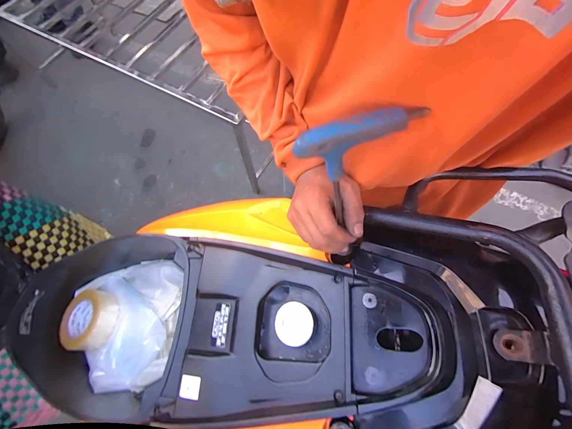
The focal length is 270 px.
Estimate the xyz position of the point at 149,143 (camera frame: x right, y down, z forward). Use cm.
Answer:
(-73.6, -38.7, 148.1)

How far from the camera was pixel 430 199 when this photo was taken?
1.254 feet

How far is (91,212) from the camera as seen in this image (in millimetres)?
1272

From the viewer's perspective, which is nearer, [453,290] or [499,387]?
[499,387]

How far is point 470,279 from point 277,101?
0.303m

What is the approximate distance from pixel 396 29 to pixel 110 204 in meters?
1.460

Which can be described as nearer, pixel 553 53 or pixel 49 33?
pixel 553 53

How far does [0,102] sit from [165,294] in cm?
172.2

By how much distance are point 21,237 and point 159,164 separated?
0.860 metres

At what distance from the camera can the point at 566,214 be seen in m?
0.258

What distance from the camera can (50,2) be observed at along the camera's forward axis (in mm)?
1352

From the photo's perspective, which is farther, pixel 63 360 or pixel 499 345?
pixel 63 360

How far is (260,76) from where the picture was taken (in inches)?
13.30

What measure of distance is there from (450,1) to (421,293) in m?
0.298

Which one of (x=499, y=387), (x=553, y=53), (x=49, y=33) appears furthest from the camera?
(x=49, y=33)

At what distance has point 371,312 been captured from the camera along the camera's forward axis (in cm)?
34.5

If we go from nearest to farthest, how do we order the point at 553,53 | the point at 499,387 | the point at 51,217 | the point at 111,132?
the point at 553,53, the point at 499,387, the point at 51,217, the point at 111,132

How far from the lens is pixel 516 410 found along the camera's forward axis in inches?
10.38

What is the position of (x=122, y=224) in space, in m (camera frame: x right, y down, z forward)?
(-0.744, 0.046, 1.253)

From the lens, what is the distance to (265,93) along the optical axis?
34.4cm

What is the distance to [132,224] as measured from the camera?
1257 mm

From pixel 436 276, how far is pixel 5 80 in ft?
7.435

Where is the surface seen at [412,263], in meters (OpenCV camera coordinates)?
(0.157, 0.061, 0.342)
